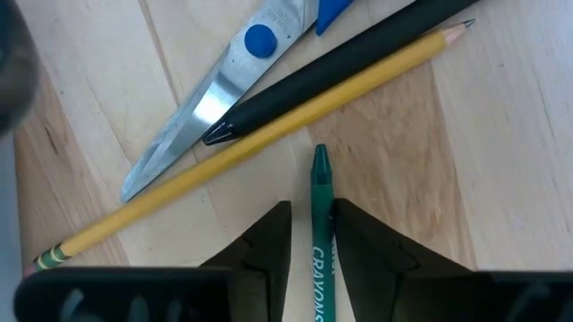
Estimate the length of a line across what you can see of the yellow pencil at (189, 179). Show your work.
Real size ~ 16.7 cm
Endpoints: (24, 273), (472, 21)
Size in the image = sqrt((472 - 24)**2 + (273 - 21)**2) = 514 px
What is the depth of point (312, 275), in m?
0.095
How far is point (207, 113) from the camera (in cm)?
8.4
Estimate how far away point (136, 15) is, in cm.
8.2
